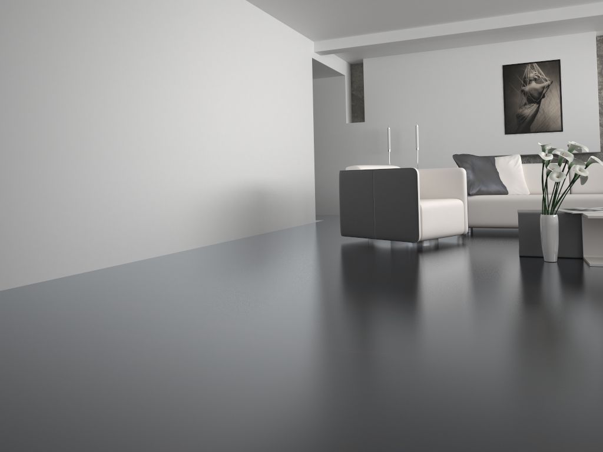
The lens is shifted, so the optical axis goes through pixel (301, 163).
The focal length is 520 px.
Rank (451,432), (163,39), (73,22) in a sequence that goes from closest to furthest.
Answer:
(451,432) → (73,22) → (163,39)

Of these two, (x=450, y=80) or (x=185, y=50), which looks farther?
(x=450, y=80)

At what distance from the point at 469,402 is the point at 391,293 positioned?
1.28 m

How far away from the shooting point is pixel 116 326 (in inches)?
82.8

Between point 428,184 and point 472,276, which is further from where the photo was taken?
point 428,184

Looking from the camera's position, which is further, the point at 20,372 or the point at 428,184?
the point at 428,184

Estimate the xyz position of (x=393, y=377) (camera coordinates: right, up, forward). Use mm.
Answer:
(267, -619, 1500)

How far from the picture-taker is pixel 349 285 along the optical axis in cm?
282

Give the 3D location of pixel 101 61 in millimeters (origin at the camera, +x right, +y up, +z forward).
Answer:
(-1392, 713, 3610)

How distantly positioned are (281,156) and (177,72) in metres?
2.07

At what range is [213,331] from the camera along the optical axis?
2008mm

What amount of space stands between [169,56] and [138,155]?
0.92 metres

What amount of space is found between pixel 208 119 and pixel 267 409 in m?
3.72

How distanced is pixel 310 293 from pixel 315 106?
20.4 ft

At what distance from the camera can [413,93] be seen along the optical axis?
7981 mm

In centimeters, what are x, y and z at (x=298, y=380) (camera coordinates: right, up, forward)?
(-1, -62, 149)

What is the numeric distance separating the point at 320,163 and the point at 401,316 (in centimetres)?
645

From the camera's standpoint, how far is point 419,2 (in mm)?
5677

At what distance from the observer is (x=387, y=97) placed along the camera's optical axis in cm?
813

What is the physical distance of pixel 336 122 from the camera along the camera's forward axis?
27.8ft

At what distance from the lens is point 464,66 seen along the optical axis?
7.68 metres

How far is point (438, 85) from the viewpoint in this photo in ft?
25.7

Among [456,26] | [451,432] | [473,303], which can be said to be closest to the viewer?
[451,432]
